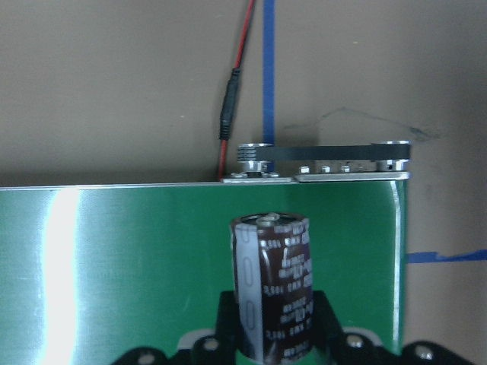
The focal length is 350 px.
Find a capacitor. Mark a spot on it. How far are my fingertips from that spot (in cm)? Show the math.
Where the fingertips would meet: pixel (271, 312), depth ≈ 16.0 cm
Capacitor: pixel (272, 273), depth ≈ 12.9 cm
Ahead = object depth - fingertip depth = 12.9 - 16.0 = -3.1 cm
Right of the fingertips ≈ -0.2 cm
Down from the fingertips ≈ -2.6 cm
Total distance = sqrt(ahead^2 + right^2 + down^2) = sqrt((-3.1)^2 + (-0.2)^2 + (-2.6)^2) = 4.1 cm
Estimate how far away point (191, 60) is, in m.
0.30
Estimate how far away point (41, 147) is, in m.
0.29
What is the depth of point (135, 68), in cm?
29.3
